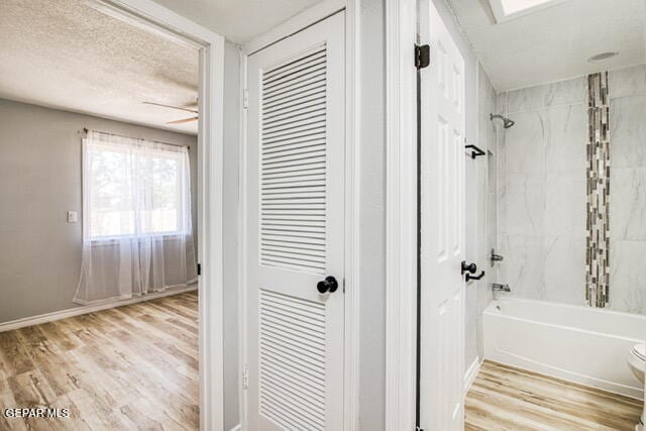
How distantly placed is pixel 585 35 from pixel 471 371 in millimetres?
2466

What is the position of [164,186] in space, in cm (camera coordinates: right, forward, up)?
(-233, 438, 43)

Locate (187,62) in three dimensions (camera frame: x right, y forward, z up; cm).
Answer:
(-108, 239, 122)

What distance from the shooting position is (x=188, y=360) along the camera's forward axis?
8.45 feet

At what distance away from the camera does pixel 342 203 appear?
1246 mm

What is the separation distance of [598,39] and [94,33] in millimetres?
3382

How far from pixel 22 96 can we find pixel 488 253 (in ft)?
16.0

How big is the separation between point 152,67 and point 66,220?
239 centimetres

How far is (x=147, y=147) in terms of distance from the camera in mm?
4176

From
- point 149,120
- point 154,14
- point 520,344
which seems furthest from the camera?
point 149,120

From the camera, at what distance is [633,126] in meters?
2.41

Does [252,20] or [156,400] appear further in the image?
[156,400]

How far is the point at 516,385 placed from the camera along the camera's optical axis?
2.18m

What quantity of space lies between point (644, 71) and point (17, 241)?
6139 mm

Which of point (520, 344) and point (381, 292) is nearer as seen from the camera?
point (381, 292)

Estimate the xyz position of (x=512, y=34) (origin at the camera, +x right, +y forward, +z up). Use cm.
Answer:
(123, 195, 118)

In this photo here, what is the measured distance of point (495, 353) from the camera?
2.53 meters

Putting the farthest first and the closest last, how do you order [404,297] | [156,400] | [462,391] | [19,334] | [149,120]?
[149,120]
[19,334]
[156,400]
[462,391]
[404,297]

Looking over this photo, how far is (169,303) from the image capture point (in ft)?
13.6

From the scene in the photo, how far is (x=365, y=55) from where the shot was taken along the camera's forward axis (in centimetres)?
118

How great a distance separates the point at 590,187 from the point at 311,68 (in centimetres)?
267

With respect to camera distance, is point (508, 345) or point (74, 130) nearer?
point (508, 345)

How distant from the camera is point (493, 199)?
9.16 ft
